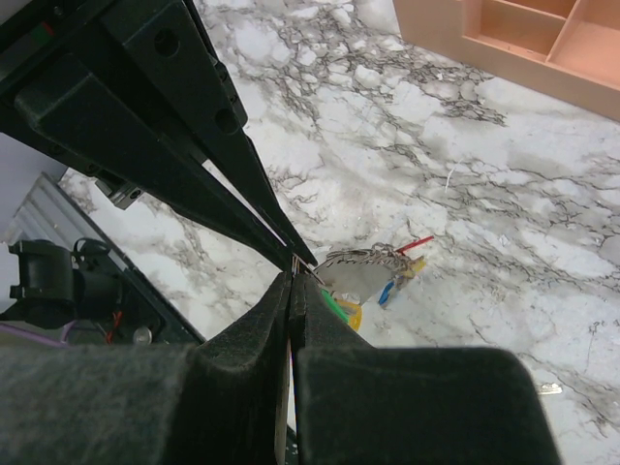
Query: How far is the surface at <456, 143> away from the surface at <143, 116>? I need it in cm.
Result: 34 cm
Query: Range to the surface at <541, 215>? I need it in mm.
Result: 346 mm
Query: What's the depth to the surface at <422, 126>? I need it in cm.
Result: 41 cm
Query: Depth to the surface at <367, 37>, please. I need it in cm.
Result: 46 cm
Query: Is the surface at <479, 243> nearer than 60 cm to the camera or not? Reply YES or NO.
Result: YES
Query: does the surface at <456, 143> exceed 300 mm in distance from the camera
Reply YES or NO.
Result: YES
